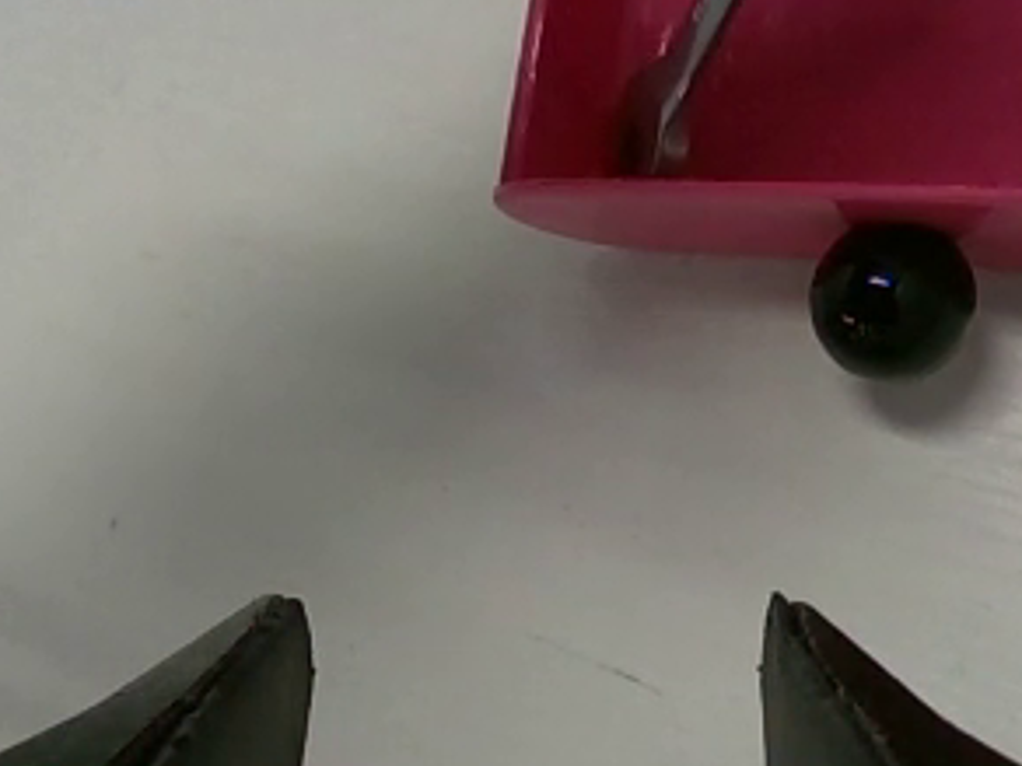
What's the minimum gripper opening that fits around the small black knob at pixel (890, 295)?
Answer: 29 millimeters
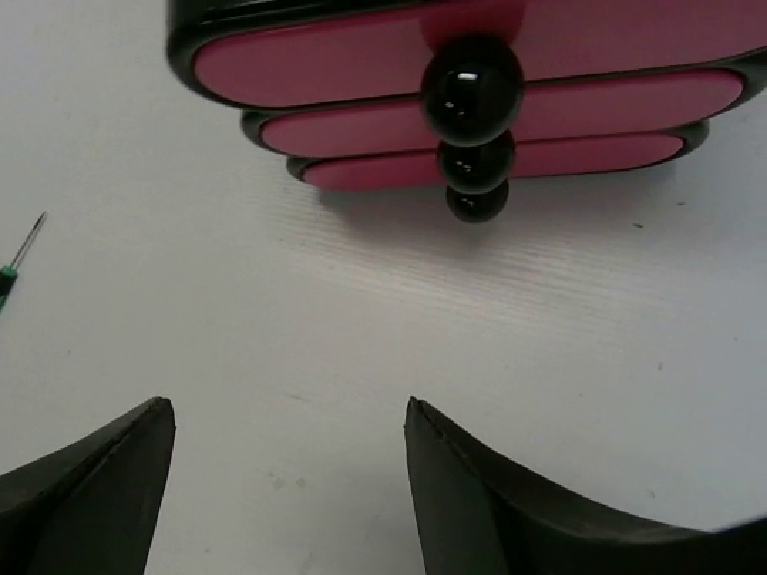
What's the minimum gripper opening that fits around the round black knob at pixel (471, 98)?
Answer: 29 millimeters
